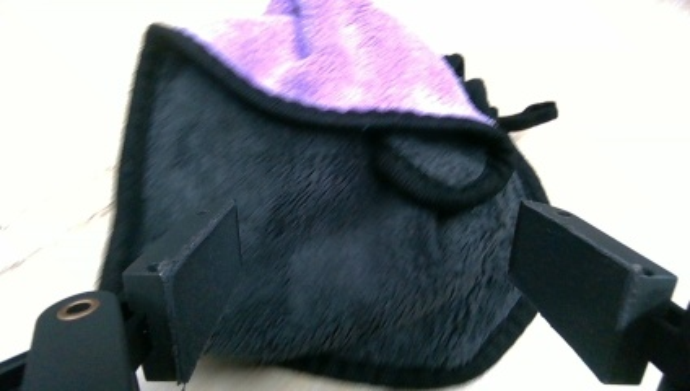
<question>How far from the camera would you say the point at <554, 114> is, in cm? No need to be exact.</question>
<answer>I'd say 19 cm.</answer>
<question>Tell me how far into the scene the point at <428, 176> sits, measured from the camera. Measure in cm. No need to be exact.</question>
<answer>Estimated at 15 cm.</answer>
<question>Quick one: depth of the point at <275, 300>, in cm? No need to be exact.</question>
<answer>13 cm.</answer>
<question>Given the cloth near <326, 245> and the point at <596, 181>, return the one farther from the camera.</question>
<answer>The point at <596, 181> is further away.</answer>
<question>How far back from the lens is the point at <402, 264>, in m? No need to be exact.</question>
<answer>That's 0.14 m.</answer>
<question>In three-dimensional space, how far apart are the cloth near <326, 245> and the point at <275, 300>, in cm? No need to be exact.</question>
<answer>I get 3 cm.</answer>
